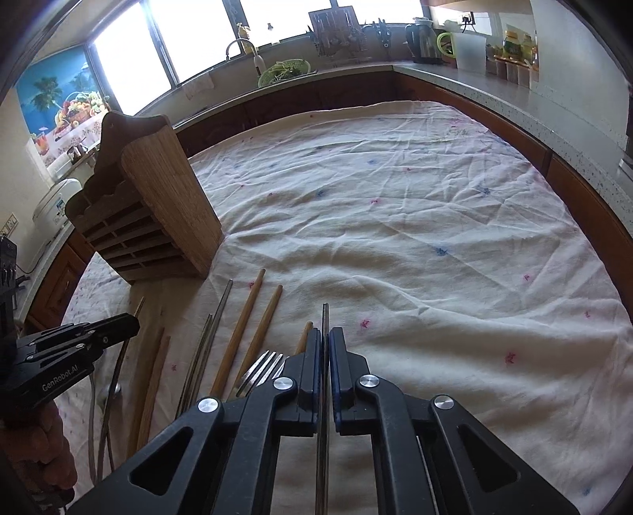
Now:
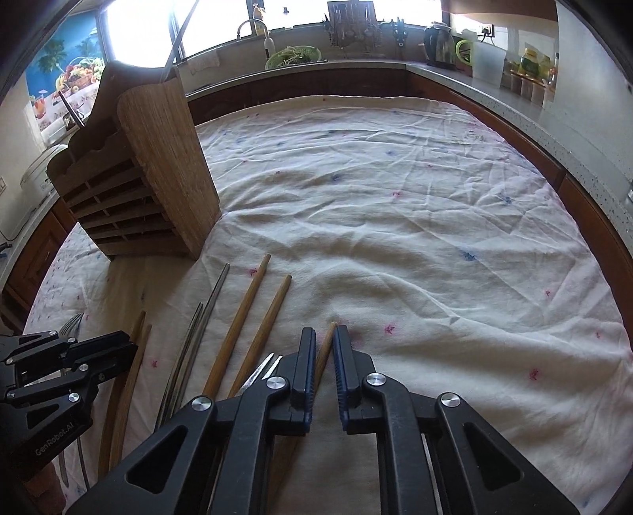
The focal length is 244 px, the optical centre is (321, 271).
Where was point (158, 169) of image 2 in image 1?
[163, 207]
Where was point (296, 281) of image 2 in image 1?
[287, 290]
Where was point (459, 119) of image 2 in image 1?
[442, 116]
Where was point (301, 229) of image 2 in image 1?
[290, 245]
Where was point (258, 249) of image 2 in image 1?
[255, 265]
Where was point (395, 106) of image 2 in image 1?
[379, 112]
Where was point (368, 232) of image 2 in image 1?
[346, 241]
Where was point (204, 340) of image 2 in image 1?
[214, 345]
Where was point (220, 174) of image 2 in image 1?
[221, 200]
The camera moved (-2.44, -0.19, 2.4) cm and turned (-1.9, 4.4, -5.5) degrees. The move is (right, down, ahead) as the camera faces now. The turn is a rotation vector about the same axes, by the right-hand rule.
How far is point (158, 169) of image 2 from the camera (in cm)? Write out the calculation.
In image 1: (163, 207)
Lens distortion: too large to triangulate
Depth by eye ~ 12.0 cm
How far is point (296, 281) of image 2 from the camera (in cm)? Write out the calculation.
In image 1: (287, 290)
Lens distortion: small
Corrected for the turn = (287, 290) rotated by (1.9, -4.4, 5.5) degrees = (266, 278)
Disparity in x = 266 - 296 = -30 px
Pixels from centre = 266 - 321 = -55 px
Depth = (focal length * move right - pixels from centre * move ahead) / disparity = (244 * (-2.44) - (-55) * 2.4) / (-30) = (-595.36 - (-132)) / (-30) = -463.36 / (-30) = 15.4 cm
